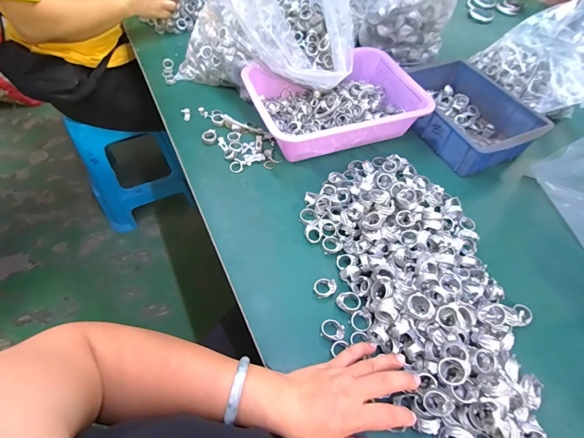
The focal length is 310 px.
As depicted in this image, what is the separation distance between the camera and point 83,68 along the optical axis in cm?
79.2

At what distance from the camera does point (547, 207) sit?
530 mm

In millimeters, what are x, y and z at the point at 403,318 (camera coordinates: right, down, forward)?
(129, 116, 364)

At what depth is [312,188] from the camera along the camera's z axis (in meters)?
0.52

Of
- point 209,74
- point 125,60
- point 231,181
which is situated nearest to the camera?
point 231,181

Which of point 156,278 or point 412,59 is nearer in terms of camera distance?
point 412,59

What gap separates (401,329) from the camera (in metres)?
0.36

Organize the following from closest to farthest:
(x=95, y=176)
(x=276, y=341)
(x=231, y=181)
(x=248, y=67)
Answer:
1. (x=276, y=341)
2. (x=231, y=181)
3. (x=248, y=67)
4. (x=95, y=176)

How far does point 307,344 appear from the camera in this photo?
0.38m

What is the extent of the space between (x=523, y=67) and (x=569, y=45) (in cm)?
8.3

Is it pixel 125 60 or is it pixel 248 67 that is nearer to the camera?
pixel 248 67

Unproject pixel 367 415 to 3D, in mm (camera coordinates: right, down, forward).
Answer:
(71, 186, 297)

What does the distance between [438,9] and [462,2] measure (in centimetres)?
46.3

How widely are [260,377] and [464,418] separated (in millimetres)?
211

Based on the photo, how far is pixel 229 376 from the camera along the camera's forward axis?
1.005 feet

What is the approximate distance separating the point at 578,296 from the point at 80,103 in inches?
42.80

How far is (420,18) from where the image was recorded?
61.5cm

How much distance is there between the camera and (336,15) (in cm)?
50.7

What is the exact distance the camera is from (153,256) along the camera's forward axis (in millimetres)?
1210

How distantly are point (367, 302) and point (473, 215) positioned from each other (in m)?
0.26

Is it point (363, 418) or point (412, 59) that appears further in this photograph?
point (412, 59)

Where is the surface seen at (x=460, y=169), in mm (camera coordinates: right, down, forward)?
(292, -86, 544)

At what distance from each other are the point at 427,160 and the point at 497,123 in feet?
0.56
